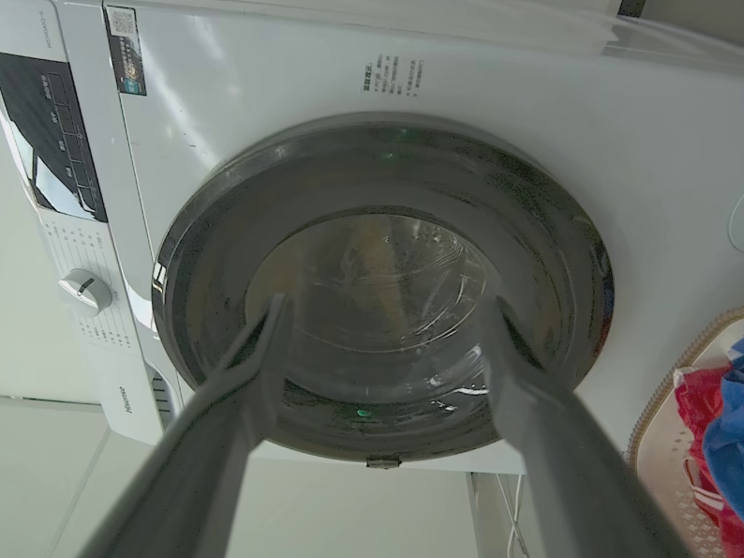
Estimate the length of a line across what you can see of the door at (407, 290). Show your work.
Actual span ≈ 45.6 cm
Opposite edges: (155, 298), (612, 285)
Apparent span = √((612 - 155)² + (298 - 285)²) = 457 px
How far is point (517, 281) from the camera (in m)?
0.478
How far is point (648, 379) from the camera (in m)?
0.605
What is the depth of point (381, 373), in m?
0.646
